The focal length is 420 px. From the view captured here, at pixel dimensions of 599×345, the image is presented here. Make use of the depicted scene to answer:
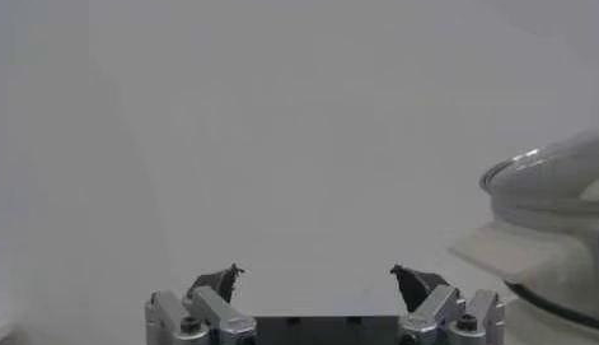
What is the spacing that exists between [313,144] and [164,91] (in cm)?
20.6

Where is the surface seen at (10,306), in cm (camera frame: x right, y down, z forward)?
(-41.9, 19.3, 59.2)

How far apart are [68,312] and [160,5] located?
1.471 feet

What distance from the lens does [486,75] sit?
0.543 m

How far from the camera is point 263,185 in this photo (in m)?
0.568

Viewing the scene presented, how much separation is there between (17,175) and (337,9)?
1.571ft

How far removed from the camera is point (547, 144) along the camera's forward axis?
1.820ft

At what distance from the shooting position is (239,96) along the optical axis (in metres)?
0.547

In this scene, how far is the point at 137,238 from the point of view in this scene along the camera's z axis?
579 mm

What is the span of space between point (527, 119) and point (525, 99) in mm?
25

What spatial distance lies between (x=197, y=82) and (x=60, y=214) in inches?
10.45

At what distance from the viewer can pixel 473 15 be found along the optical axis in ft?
1.746

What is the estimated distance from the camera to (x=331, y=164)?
564mm

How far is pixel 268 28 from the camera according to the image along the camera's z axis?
532 millimetres

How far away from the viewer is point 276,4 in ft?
1.728

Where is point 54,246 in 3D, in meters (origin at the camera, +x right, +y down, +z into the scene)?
(-0.345, 0.103, 0.578)

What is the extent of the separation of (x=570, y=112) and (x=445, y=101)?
0.539 feet

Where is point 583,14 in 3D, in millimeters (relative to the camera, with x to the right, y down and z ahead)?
(360, -200, 533)
